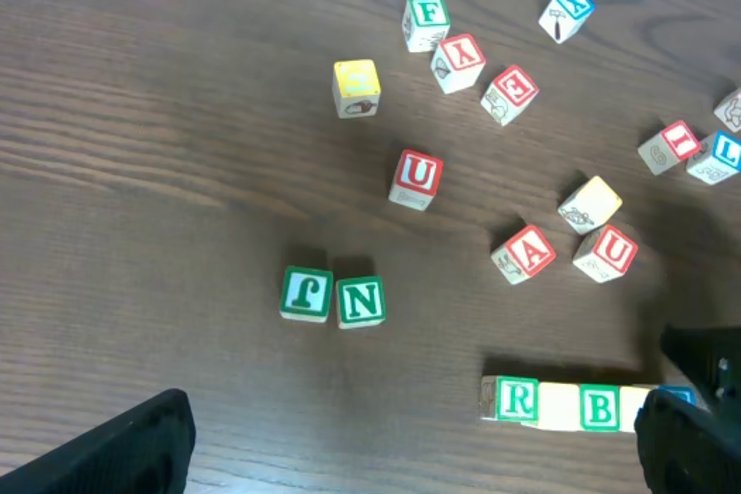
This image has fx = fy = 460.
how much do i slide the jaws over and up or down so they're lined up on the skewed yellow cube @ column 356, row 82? left: 4.0 centimetres; up: 3.7 centimetres
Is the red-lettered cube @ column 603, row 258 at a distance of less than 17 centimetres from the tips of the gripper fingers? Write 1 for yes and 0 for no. 0
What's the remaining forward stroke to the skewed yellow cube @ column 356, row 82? roughly 28.9 centimetres
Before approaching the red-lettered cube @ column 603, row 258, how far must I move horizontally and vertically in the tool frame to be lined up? right: 14.4 centimetres; down: 8.1 centimetres
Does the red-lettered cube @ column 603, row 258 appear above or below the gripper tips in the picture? above
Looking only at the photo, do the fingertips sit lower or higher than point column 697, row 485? higher
